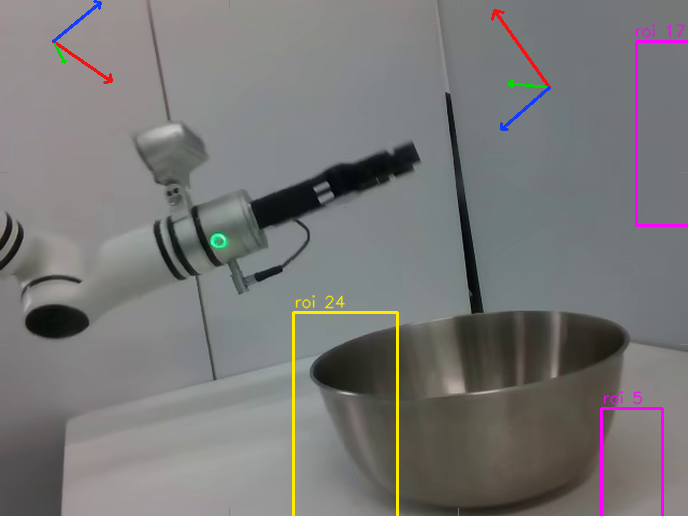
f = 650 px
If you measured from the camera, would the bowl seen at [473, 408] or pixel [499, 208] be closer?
The bowl seen at [473, 408].
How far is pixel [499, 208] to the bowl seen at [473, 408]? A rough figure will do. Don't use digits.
Twenty-three inches.
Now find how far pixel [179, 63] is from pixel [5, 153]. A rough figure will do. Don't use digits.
Nine inches.
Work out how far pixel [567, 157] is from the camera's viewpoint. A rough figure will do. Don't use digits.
Thirty-one inches.
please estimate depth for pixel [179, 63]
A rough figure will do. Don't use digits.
Thirty-two inches.
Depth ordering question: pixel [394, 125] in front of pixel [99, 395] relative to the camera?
No.
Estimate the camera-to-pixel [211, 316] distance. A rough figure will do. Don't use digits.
Thirty-four inches.
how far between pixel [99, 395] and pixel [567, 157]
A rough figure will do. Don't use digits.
Twenty-five inches.
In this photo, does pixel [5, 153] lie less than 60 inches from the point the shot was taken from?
Yes.
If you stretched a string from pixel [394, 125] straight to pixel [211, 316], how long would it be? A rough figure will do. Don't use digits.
Fifteen inches.
